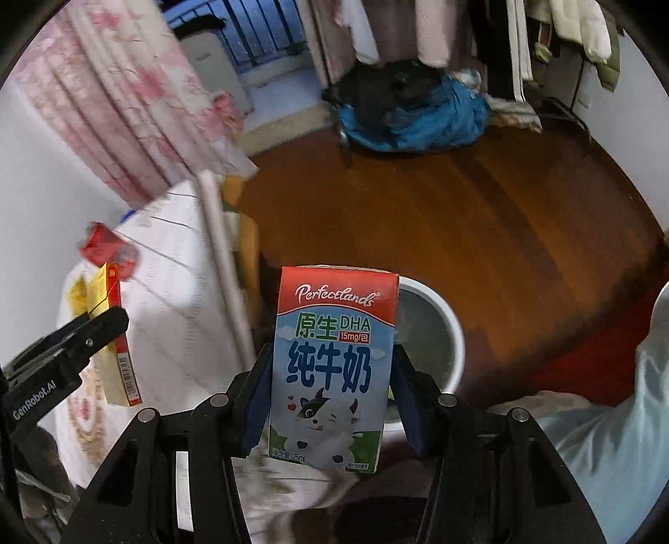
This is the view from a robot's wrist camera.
> Pixel x=124, y=185 or the milk carton near x=332, y=368: which one is farther away from the camera?
Pixel x=124, y=185.
> Pixel x=232, y=261 or pixel x=478, y=388: which one is farther away from the camera?
Pixel x=478, y=388.
> Pixel x=228, y=347 or pixel x=398, y=364: which one is farther away from the camera?
Pixel x=228, y=347.
> Pixel x=364, y=443 or pixel x=419, y=156: which one is farther away from the camera?
Pixel x=419, y=156.
